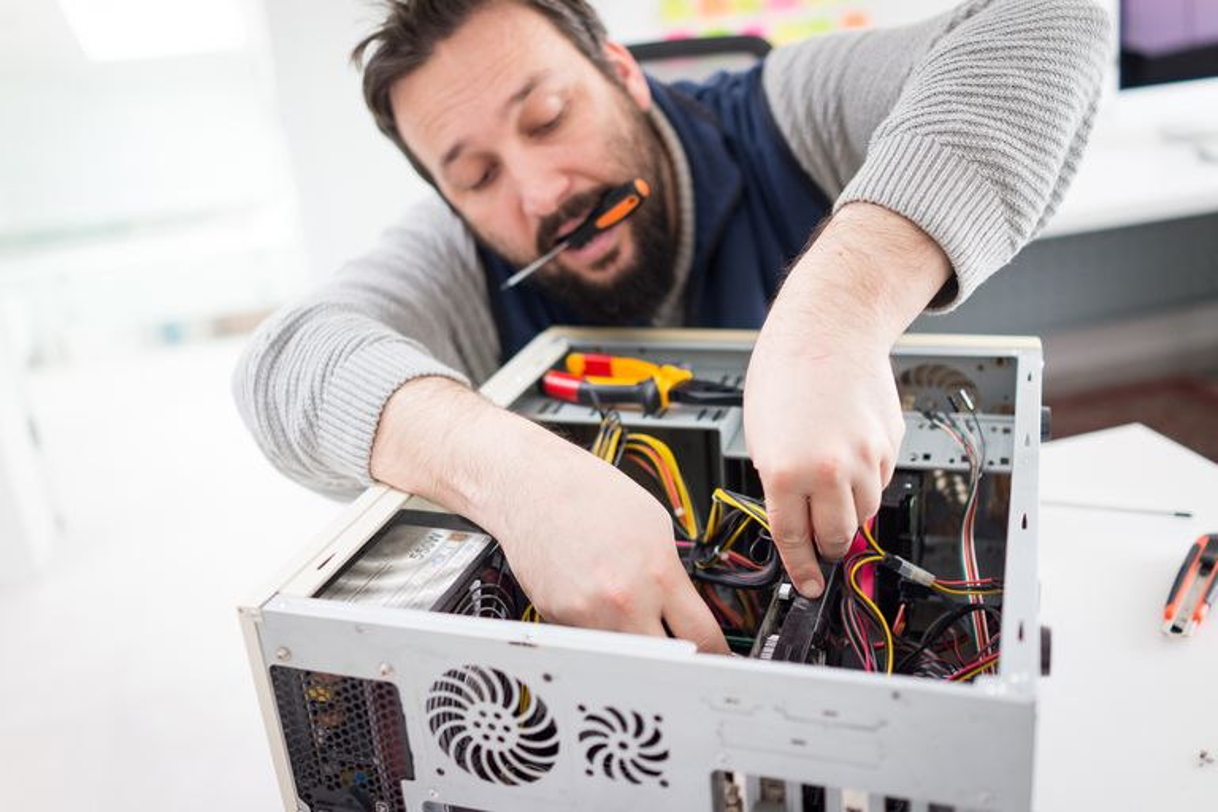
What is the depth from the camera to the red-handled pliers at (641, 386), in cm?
81.5
